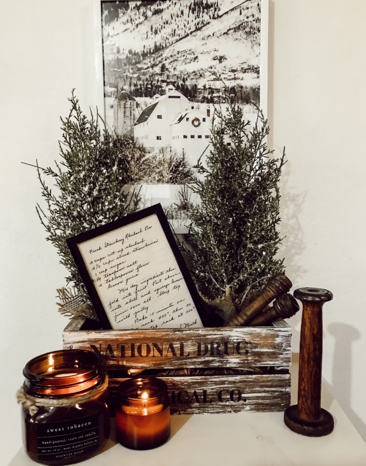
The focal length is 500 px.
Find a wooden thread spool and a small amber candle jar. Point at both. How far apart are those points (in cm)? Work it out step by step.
Wooden thread spool: pixel (310, 368), depth ≈ 64.3 cm
Small amber candle jar: pixel (143, 413), depth ≈ 60.1 cm
Gap in the image plane ≈ 21.6 cm
Depth gap = 64.3 - 60.1 = 4.2 cm
Distance = √(gap in the image plane² + depth gap²) = √(21.6² + 4.2²) = 22.0 cm
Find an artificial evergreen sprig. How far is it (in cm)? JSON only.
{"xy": [235, 207], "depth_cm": 74.3}
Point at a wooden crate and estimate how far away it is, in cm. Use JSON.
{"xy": [199, 356], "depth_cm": 66.8}
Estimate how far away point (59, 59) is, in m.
0.825
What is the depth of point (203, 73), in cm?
81.5
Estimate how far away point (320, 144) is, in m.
0.847
